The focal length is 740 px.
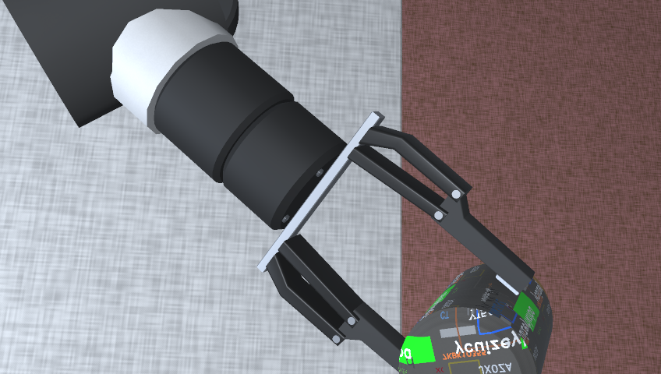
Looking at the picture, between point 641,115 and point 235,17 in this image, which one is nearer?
point 235,17

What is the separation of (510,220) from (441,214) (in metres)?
1.206

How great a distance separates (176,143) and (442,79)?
1.279 m

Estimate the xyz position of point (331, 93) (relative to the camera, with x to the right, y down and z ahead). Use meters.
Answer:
(0.001, -0.091, 0.715)

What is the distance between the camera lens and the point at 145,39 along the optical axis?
1.376 ft

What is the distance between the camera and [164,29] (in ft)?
1.384

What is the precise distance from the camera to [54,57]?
412 mm

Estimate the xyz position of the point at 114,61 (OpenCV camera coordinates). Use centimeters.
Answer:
(-12.5, -7.2, 42.7)

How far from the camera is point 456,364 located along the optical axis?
1.143 ft

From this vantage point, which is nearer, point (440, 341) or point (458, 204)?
point (440, 341)

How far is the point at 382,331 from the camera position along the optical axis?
0.420 meters

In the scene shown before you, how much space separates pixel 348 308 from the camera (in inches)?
16.59

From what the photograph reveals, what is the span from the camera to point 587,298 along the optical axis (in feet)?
4.968

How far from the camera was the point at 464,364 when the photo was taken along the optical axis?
0.347 metres

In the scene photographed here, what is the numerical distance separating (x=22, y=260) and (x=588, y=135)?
4.301ft

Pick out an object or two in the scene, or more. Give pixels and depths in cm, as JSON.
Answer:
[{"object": "jar", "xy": [481, 329], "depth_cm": 34.2}]

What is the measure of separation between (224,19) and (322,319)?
19.1cm

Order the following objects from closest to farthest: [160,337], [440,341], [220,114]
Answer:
[440,341]
[220,114]
[160,337]
